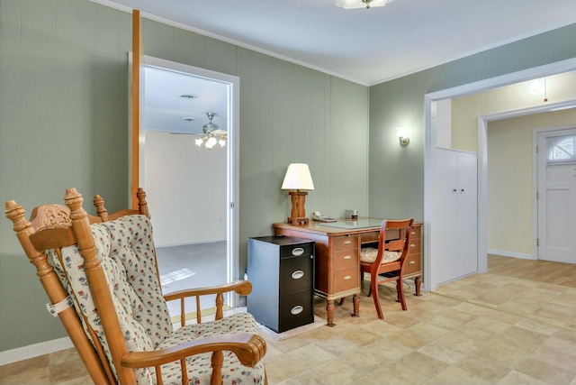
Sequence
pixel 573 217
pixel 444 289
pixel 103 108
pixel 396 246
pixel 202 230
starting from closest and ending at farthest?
pixel 103 108, pixel 396 246, pixel 444 289, pixel 573 217, pixel 202 230

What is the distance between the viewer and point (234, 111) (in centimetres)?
319

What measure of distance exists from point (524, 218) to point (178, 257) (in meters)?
5.92

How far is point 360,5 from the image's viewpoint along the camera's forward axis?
225cm

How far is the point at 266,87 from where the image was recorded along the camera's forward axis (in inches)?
135

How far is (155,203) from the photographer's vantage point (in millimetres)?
6852

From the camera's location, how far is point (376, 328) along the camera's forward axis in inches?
107

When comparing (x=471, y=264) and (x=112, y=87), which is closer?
(x=112, y=87)

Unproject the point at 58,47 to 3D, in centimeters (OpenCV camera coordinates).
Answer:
(-166, -105, 234)

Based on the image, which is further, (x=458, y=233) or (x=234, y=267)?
(x=458, y=233)

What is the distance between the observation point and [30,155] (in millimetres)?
2252

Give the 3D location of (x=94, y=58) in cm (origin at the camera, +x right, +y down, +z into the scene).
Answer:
(-149, -103, 248)

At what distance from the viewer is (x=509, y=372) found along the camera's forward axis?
203cm

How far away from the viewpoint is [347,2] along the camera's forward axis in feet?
7.31

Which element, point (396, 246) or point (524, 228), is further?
point (524, 228)

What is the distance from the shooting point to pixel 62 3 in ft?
7.70

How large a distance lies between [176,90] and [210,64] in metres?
1.70

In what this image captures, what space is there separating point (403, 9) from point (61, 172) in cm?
291

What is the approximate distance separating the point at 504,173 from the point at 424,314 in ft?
12.8

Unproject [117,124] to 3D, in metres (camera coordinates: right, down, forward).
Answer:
(-1.36, -0.54, 2.58)

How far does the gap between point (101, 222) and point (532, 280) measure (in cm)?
484

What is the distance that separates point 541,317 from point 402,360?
1.67 meters

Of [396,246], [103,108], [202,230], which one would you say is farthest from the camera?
[202,230]
